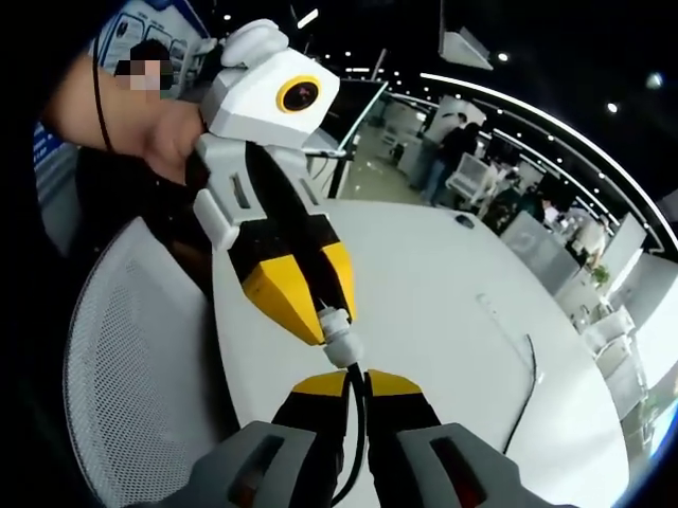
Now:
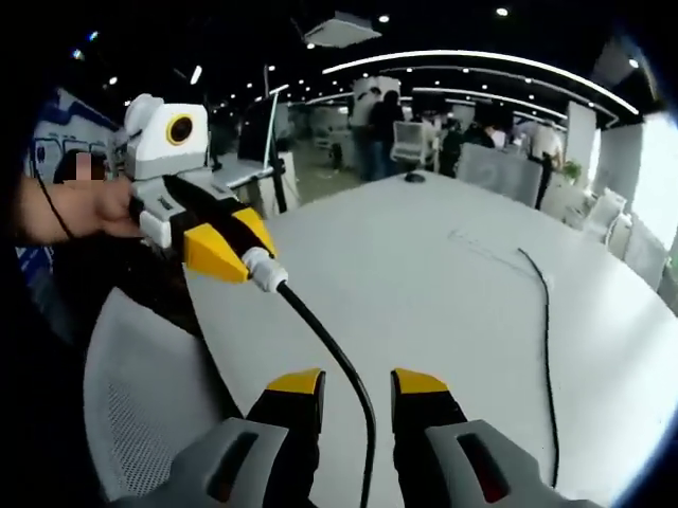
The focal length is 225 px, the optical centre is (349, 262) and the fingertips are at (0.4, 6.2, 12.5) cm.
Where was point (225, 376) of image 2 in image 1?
[225, 355]
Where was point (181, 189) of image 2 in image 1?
[264, 173]
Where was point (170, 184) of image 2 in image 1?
[250, 156]
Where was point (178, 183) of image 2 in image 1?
[263, 160]
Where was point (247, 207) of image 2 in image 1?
[339, 241]
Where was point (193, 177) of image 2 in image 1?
[284, 160]
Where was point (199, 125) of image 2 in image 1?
[323, 101]
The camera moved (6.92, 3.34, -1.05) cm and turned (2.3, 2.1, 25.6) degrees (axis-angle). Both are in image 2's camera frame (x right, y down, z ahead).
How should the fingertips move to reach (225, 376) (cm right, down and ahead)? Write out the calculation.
Same point in image 1: (225, 355)
Lens distortion: too large to triangulate
Estimated depth: about 25.1 cm
Right of the camera: about -17.4 cm
Down from the camera: about 15.9 cm
From the fingertips = (right, down, depth) - fingertips = (-17.4, 15.9, 25.1) - (0.4, 6.2, 12.5) = (-17.8, 9.7, 12.6) cm
Is that point where the fingertips would close? no
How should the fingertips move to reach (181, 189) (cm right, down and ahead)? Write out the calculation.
Same point in image 1: (264, 173)
Lens distortion: too large to triangulate
Estimated depth: about 14.5 cm
Right of the camera: about -14.3 cm
Down from the camera: about -6.2 cm
From the fingertips = (right, down, depth) - fingertips = (-14.3, -6.2, 14.5) - (0.4, 6.2, 12.5) = (-14.7, -12.4, 2.0) cm
Is that point where the fingertips would close? no
